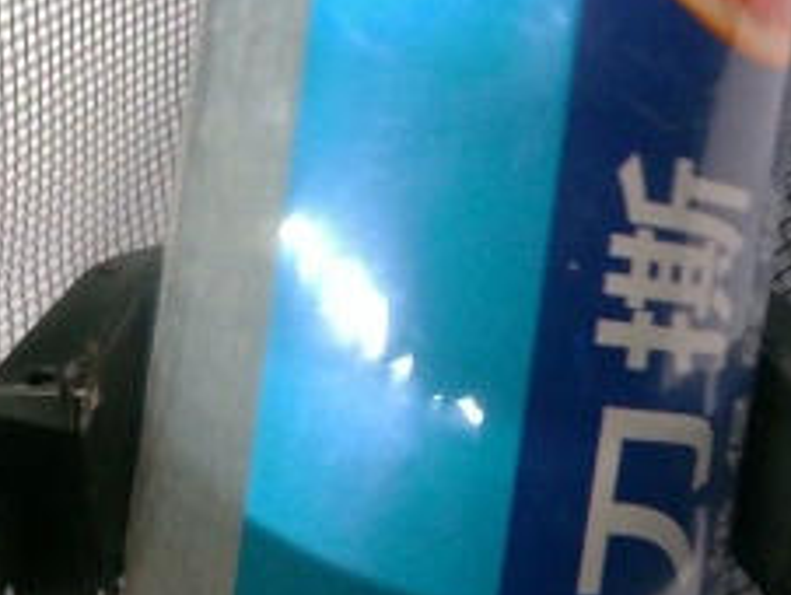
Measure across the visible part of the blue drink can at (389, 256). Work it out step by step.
Actual size ≈ 5.1 cm
Opposite edges: (171, 226), (760, 309)
Size in pixels = √((760 − 171)² + (309 − 226)²) = 595 px
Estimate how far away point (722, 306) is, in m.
0.061
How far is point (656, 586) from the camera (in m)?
0.062
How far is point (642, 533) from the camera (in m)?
0.061
